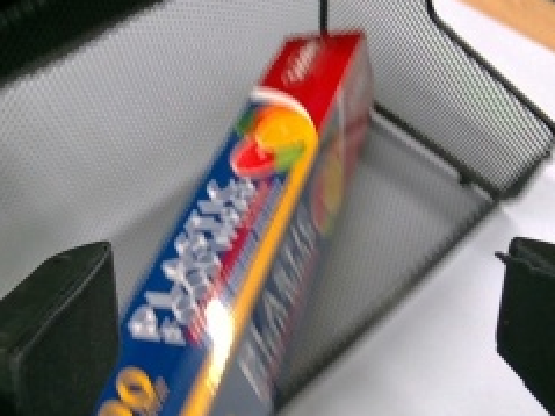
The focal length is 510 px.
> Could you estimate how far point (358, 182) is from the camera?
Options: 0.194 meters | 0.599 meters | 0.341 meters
0.341 meters
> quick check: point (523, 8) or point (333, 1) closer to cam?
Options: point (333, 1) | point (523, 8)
point (333, 1)
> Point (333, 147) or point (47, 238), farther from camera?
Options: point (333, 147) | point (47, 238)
point (47, 238)
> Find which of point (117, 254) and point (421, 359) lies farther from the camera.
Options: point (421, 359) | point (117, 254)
point (117, 254)
